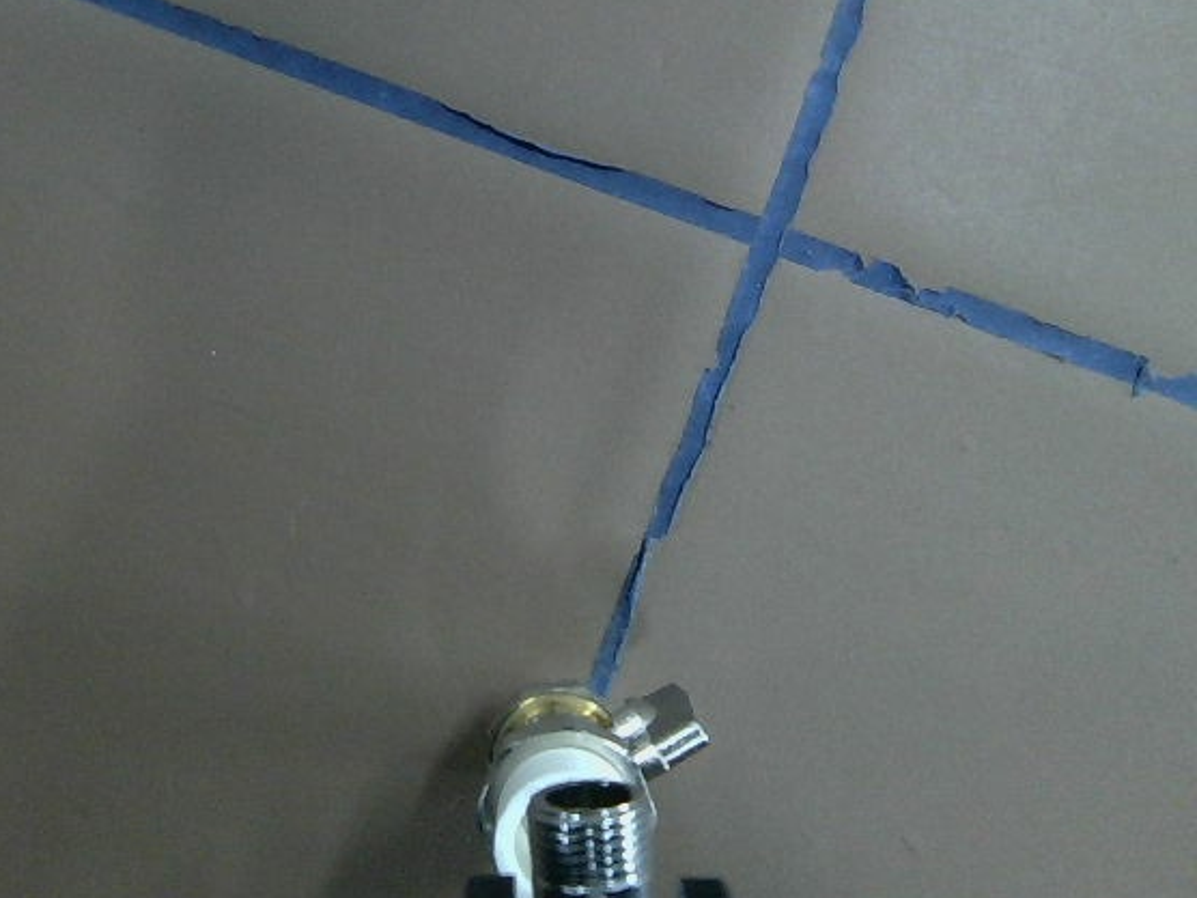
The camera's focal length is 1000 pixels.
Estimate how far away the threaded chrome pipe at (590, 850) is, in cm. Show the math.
Physical size ≈ 2.2 cm
Edge pixels: (532, 850), (649, 850)
Size in pixels = 649 - 532 = 117 px
Depth = focal length · physical size / size in pixels = 1000 · 2.2 / 117 = 18.8 cm
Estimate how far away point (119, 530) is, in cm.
32.2
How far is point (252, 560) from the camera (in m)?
0.321
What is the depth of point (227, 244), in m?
0.327
